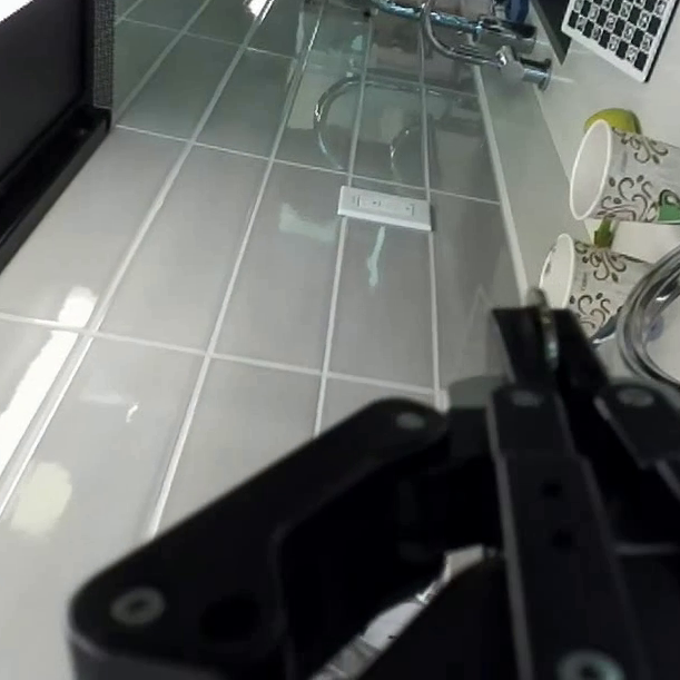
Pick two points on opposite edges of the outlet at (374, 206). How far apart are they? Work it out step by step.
Actual size: about 11.4 cm
Endpoints: (339, 200), (430, 217)
Size in the image = sqrt((430 - 339)^2 + (217 - 200)^2) = 93 px
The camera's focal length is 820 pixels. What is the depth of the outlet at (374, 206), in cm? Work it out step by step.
Depth = focal length * actual size / size in the image = 820 * 11.4 / 93 = 100.5 cm
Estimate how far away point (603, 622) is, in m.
0.073
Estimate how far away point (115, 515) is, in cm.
54.9
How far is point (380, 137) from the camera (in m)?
1.179
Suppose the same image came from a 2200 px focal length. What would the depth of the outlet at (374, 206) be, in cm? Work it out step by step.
Depth = focal length * actual size / size in the image = 2200 * 11.4 / 93 = 269.7 cm
